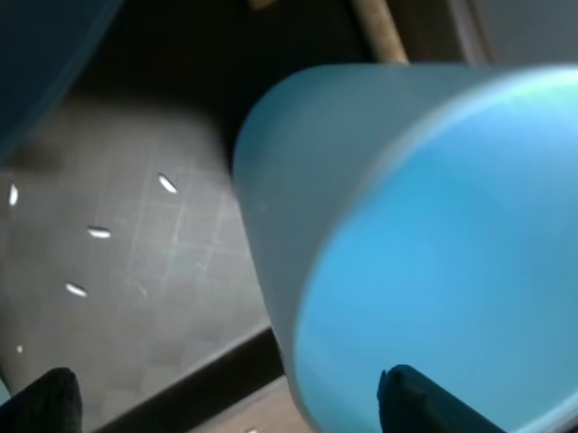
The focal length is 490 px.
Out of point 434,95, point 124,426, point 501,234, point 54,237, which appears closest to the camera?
point 434,95

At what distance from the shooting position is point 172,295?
159 mm

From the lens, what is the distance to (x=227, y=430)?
196 mm

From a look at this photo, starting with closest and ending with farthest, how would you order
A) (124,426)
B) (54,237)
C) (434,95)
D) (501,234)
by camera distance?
(434,95) < (501,234) < (54,237) < (124,426)

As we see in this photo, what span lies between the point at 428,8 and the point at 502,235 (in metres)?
0.070

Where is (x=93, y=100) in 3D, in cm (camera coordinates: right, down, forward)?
(-5.4, -3.2, 12.8)

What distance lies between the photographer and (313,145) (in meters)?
0.088

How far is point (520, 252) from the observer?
0.362 ft

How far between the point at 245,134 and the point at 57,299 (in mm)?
80

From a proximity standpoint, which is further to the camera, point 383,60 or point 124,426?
point 124,426

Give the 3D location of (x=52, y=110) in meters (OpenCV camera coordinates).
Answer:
(-0.065, -0.029, 0.126)

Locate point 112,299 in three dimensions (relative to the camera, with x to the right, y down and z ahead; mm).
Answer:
(-58, 27, 153)

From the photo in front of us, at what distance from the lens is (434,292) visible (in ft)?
0.409

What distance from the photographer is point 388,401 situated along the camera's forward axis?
0.096 metres

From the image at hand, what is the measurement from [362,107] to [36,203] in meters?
0.100

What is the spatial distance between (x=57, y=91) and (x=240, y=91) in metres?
0.065

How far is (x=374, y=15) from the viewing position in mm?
140

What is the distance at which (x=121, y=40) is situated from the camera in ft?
0.409

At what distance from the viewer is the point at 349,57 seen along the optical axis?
14.6 centimetres

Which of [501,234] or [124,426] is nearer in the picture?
[501,234]

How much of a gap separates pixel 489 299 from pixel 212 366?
0.335ft

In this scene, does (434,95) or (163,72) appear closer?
(434,95)
